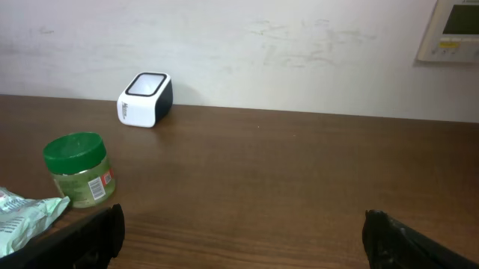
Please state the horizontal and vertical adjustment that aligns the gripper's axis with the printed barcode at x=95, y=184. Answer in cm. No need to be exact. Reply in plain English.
Shift 19 centimeters left and 12 centimeters down.
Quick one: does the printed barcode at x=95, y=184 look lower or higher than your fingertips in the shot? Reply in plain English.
In the shot, the printed barcode at x=95, y=184 appears higher than the fingertips.
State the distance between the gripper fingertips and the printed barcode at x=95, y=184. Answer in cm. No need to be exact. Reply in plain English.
The gap is 29 centimeters.
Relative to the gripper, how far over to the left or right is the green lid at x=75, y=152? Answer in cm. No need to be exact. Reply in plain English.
20 centimeters left, roughly.
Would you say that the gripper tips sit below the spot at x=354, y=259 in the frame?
No.
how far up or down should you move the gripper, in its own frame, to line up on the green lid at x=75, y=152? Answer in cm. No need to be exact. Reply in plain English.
The gripper should go 7 centimeters down.
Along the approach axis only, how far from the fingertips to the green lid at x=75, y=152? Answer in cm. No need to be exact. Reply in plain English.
It's 18 centimeters.
